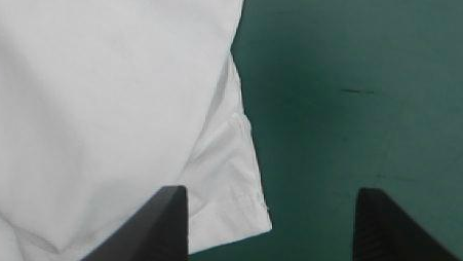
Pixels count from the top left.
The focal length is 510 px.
Looking down the gripper's axis, the fingertips are behind the T-shirt seen at (92, 73) by 12.6 cm.
To center on the T-shirt seen at (92, 73), the arm must translate left.
